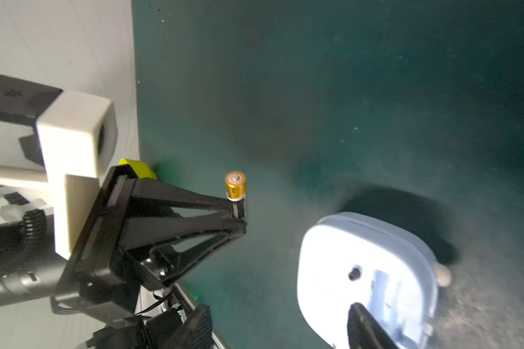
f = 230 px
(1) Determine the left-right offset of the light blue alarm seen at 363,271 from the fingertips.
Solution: The left-right offset of the light blue alarm seen at 363,271 with respect to the end effector is 5.9 cm to the right.
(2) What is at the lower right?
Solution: It is a white and light blue plastic device with rounded corners.
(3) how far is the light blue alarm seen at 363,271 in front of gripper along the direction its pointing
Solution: Ignoring sideways offset, the light blue alarm seen at 363,271 is ahead of the fingertips along the gripper's pointing direction by 5.2 cm.
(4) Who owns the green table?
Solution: Can't tell from the photo
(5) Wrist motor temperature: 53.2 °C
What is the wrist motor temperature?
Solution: The wrist motor temperature is 53.2 °C.
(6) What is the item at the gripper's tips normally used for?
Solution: Powering small electronic devices
